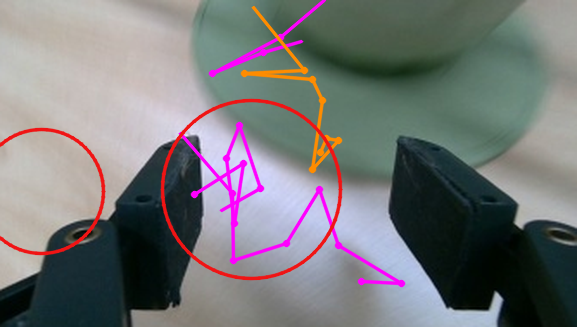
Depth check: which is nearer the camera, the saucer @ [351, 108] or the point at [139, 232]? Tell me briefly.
The nearer one is the point at [139, 232].

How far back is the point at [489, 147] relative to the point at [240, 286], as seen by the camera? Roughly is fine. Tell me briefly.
30 millimeters farther.

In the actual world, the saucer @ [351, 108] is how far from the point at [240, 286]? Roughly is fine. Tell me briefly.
About 80 millimeters apart.

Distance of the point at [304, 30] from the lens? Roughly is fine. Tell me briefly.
The camera is 142 millimeters from the point at [304, 30].

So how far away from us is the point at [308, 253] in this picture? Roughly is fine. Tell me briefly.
Approximately 123 millimeters.

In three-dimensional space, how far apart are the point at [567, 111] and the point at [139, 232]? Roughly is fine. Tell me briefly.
I'd say 177 millimeters.

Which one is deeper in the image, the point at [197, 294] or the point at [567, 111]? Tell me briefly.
Looks like the point at [567, 111].

